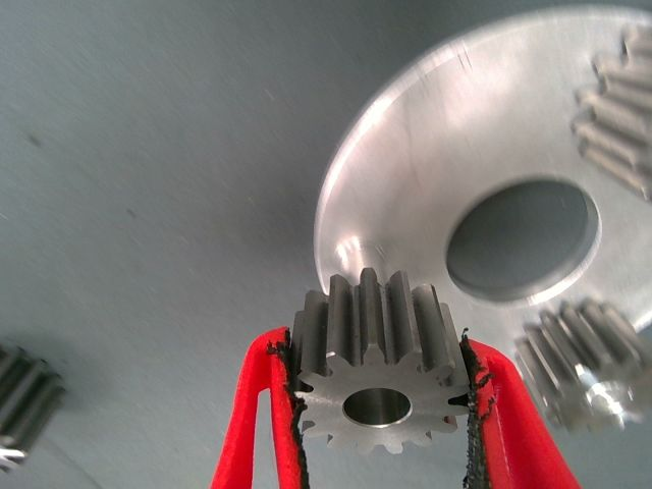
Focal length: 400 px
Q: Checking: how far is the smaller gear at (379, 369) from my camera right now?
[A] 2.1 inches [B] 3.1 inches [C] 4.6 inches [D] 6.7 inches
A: B
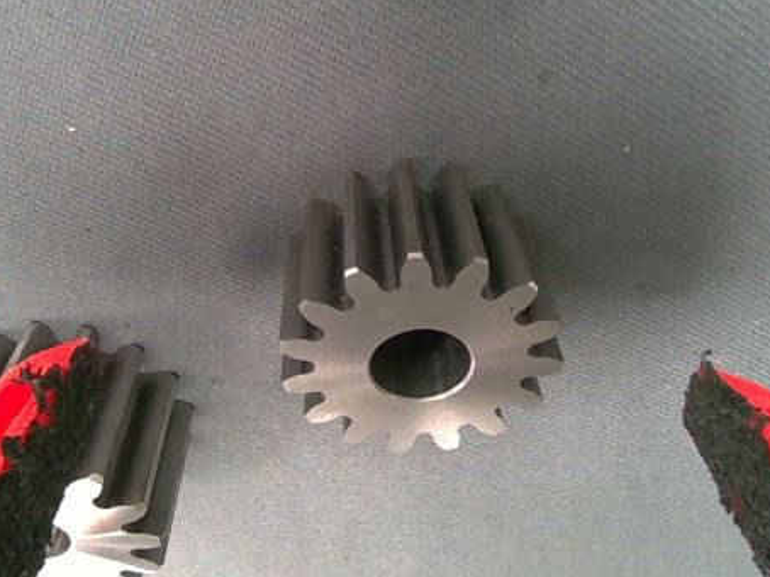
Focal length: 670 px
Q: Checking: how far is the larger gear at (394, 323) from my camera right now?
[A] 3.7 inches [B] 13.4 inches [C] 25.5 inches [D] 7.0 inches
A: A
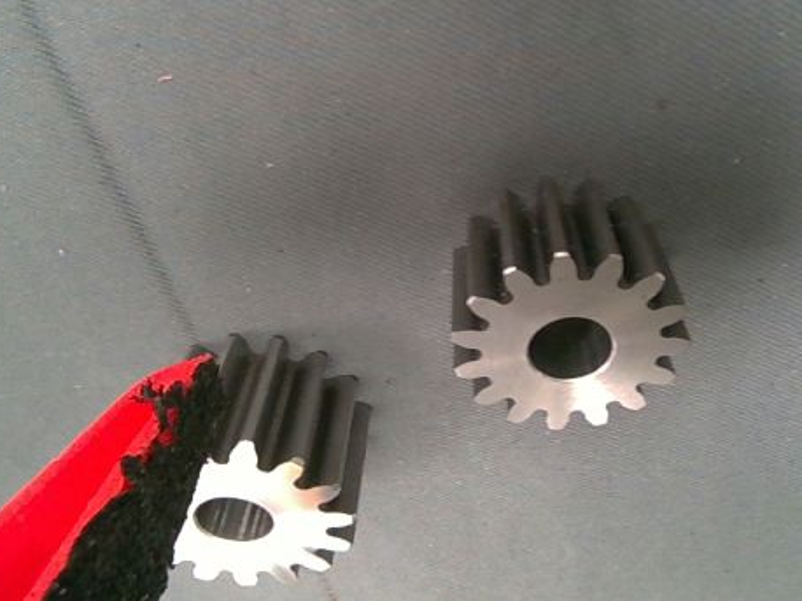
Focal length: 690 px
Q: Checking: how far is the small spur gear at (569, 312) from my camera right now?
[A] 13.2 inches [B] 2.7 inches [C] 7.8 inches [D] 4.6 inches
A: D
